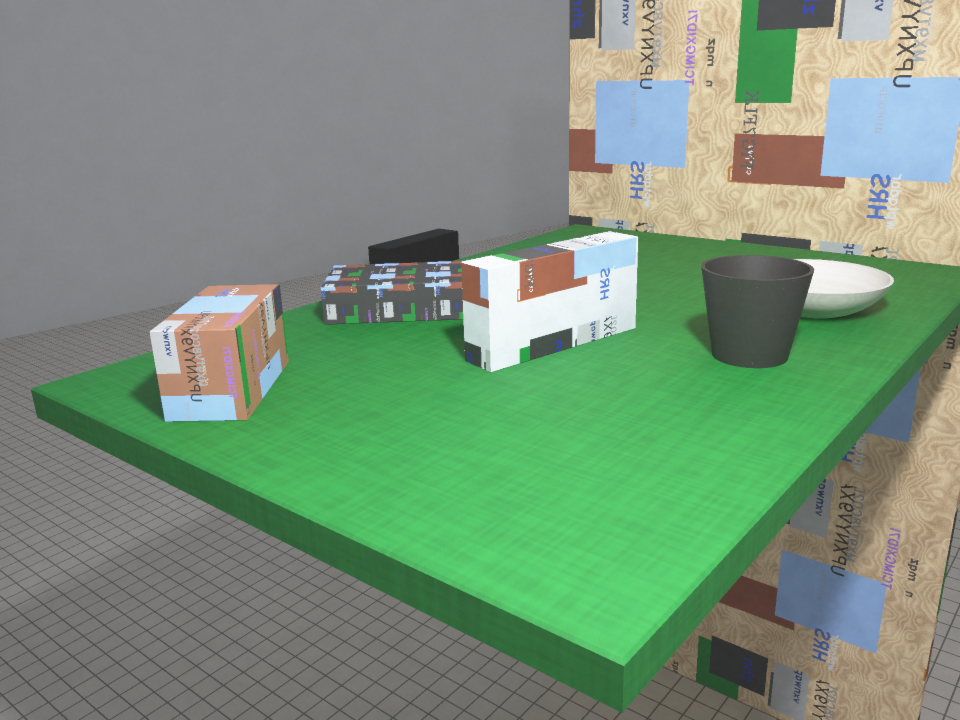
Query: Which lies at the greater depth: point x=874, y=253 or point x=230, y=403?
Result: point x=874, y=253
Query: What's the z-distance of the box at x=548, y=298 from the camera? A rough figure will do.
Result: 29 in
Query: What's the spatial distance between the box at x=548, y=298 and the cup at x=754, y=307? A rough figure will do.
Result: 7 in
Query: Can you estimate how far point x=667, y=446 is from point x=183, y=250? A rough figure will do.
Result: 142 in
